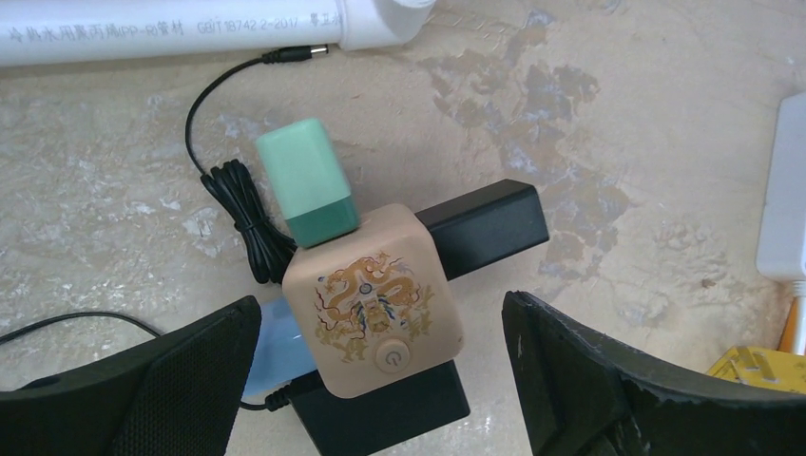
The TCP must translate sideways to align with the white plastic pipe, by 0.14 m to the left.
The TCP must translate sideways to align with the white plug at pixel [781, 237], by 0.29 m to the right.
The white plastic pipe lies at roughly 0.17 m from the camera.
Along the tool axis, the white plug at pixel [781, 237] sits beyond the tool tip by 0.12 m.
